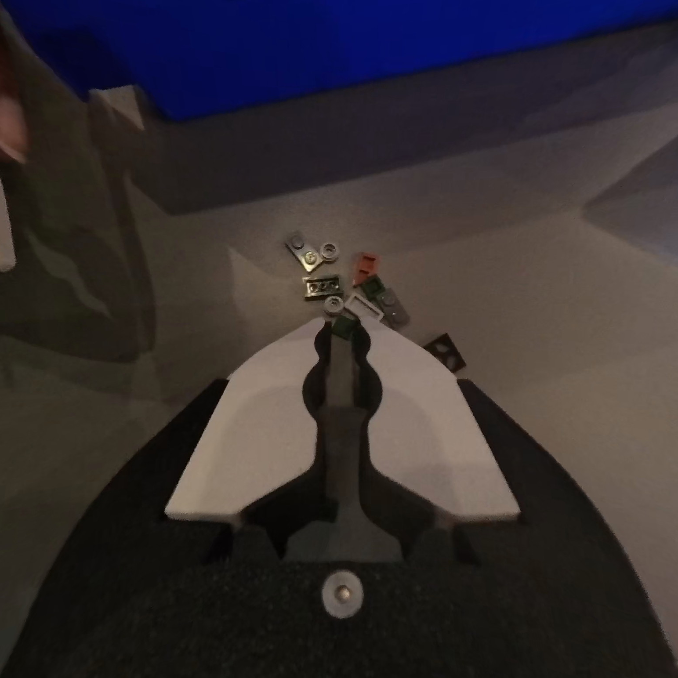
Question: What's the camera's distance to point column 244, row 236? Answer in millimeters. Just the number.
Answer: 147

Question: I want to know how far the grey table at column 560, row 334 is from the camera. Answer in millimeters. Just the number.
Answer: 154

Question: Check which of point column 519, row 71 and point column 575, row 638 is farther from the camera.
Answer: point column 519, row 71

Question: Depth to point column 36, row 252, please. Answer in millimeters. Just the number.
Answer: 142

